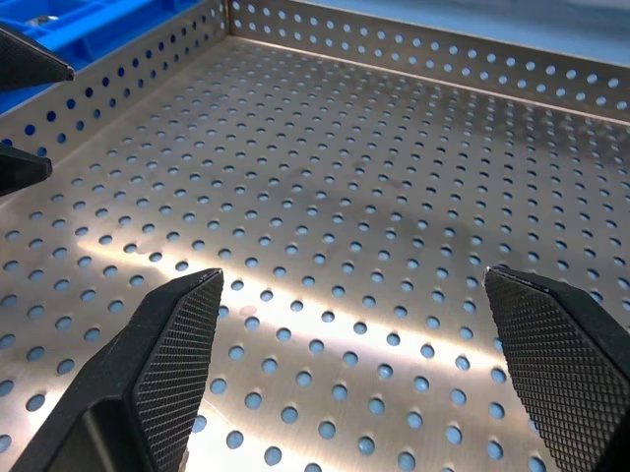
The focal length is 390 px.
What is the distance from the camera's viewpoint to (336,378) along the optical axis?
171mm

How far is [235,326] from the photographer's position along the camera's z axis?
184mm

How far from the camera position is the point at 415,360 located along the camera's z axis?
180mm

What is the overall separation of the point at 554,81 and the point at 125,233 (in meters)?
0.35

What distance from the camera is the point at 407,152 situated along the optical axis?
0.942 feet

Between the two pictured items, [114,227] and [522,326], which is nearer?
[522,326]

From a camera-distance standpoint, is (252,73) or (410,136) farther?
(252,73)

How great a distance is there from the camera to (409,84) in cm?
35.7

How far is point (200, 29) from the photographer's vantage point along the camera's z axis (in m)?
0.36

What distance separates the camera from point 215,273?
100mm

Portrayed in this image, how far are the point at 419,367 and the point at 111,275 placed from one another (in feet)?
0.52

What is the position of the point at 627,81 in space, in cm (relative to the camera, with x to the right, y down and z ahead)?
(25.6, -12.5, 30.9)

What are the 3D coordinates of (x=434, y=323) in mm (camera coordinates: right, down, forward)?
(62, 43, 193)

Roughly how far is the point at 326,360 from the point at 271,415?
3.4 cm

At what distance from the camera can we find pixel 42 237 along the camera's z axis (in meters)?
0.21

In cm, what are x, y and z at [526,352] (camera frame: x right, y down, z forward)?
(4.8, 2.5, 8.4)

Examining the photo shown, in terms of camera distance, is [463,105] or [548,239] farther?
[463,105]

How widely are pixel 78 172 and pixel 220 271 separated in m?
0.20

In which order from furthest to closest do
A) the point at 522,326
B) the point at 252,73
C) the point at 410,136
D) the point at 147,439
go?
the point at 252,73, the point at 410,136, the point at 522,326, the point at 147,439

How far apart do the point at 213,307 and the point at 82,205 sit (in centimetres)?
18.0

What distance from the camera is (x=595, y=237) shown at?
9.64 inches

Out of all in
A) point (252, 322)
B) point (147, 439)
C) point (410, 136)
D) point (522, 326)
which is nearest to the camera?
point (147, 439)
